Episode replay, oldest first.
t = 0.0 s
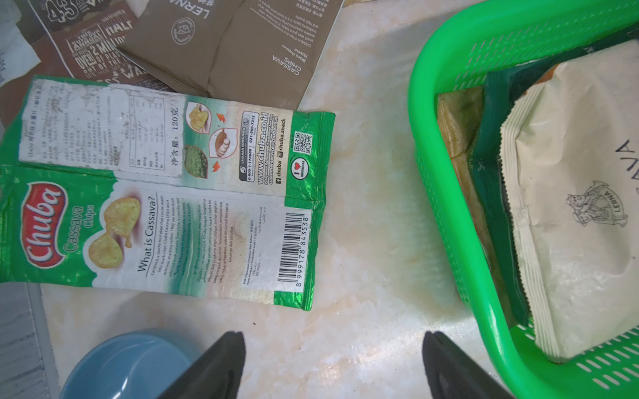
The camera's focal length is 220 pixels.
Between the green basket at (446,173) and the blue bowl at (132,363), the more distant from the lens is the blue bowl.
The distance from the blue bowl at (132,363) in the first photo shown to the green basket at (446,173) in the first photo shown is 30.5 cm.
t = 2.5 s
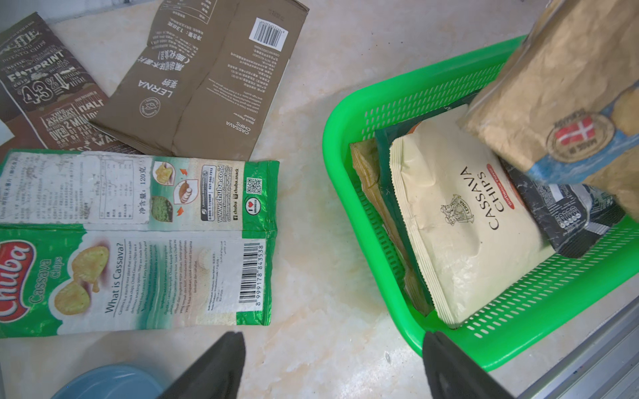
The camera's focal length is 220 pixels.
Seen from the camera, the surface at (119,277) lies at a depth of 24.3 cm.
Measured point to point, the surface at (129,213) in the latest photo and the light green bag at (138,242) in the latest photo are 3.2 cm apart.
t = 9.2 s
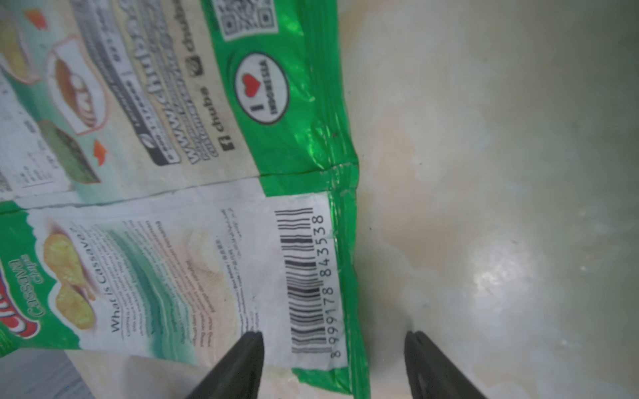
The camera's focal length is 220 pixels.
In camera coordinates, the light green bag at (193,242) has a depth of 11.0 cm.
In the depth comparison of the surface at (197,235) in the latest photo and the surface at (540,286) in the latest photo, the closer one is the surface at (540,286) in the latest photo.
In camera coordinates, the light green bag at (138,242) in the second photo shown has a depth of 24.8 cm.
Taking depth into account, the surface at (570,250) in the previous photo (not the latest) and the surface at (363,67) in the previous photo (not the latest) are 33.7 cm apart.
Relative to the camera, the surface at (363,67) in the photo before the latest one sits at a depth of 34.7 cm.
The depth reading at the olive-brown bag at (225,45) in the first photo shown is 21.3 cm.
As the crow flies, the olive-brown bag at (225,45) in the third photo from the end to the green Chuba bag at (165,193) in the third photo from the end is 14.5 cm.
